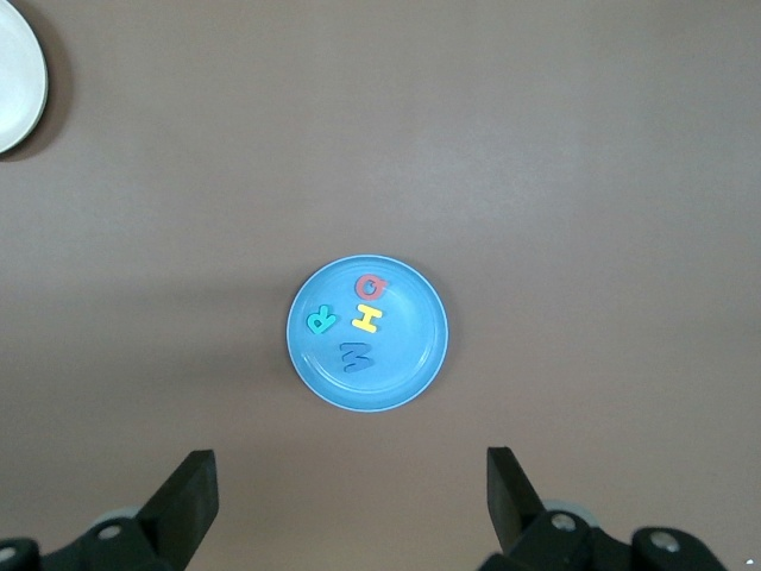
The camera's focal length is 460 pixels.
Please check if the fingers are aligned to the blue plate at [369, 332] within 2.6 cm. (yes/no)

No.

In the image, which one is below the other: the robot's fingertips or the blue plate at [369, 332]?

The robot's fingertips.

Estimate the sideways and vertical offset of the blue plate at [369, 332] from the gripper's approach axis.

0.3 cm left / 4.5 cm down.

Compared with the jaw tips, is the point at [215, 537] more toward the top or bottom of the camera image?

Bottom.

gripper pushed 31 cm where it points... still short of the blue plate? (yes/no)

Yes.

